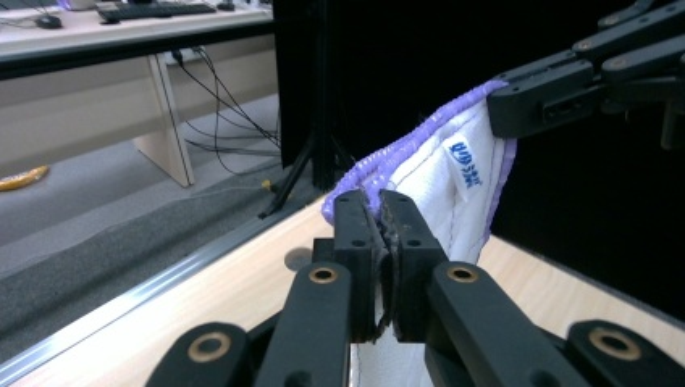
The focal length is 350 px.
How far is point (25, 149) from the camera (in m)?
1.17
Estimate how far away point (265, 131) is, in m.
2.00
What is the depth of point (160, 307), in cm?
43.8
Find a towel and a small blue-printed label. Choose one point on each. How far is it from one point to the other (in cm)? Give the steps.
Towel: pixel (446, 165), depth ≈ 14.7 cm
Small blue-printed label: pixel (454, 145), depth ≈ 14.8 cm
Gap across the image ≈ 0.9 cm
Depth gap = 14.8 - 14.7 = 0.1 cm
Straight-line distance = √(gap across the image² + depth gap²) = √(0.9² + 0.1²) = 0.9 cm
